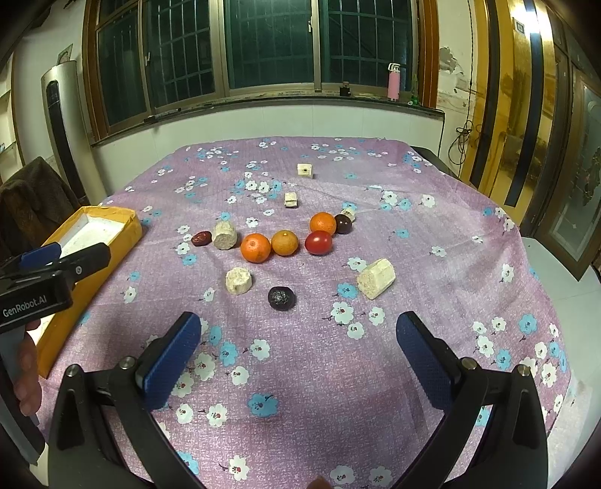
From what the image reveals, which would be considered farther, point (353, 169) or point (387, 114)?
point (387, 114)

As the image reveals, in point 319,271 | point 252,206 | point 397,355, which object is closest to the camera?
point 397,355

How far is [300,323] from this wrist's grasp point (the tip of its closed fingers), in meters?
0.080

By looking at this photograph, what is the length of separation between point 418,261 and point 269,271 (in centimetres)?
17.6

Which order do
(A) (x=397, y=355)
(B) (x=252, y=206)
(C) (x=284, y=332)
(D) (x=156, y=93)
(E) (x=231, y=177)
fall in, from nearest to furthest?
(A) (x=397, y=355) < (C) (x=284, y=332) < (B) (x=252, y=206) < (E) (x=231, y=177) < (D) (x=156, y=93)

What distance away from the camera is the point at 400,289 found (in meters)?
0.224

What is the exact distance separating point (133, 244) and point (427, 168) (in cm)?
57.7

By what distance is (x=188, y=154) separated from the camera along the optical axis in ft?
1.971

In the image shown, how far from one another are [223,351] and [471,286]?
27.0cm

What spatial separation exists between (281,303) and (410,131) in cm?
131.5

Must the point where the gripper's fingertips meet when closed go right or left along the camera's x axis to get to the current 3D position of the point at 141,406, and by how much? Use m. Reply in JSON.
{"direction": "left", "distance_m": 0.047}

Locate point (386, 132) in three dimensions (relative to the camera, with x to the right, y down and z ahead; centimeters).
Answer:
(50.3, -65.2, 112.8)

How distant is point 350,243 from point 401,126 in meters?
1.172

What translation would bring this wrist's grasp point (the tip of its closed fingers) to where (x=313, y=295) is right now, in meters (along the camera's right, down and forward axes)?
(0.014, 0.010, 0.098)

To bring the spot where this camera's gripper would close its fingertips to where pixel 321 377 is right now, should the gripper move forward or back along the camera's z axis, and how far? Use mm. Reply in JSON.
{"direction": "forward", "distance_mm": 31}

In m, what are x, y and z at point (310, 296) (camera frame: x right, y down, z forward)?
(0.012, 0.047, 0.225)

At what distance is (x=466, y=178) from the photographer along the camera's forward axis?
1.106 meters

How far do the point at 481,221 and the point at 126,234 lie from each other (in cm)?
54.7

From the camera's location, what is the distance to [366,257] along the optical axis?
0.263 metres

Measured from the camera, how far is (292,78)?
3.625 feet

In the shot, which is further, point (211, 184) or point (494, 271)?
point (211, 184)

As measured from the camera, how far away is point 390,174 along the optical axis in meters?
0.417

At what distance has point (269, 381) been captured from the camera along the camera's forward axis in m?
0.159

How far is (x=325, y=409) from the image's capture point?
0.139 meters

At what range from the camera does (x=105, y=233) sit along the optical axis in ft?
1.047

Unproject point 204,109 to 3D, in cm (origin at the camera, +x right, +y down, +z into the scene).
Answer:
(-56.7, -84.5, 114.5)
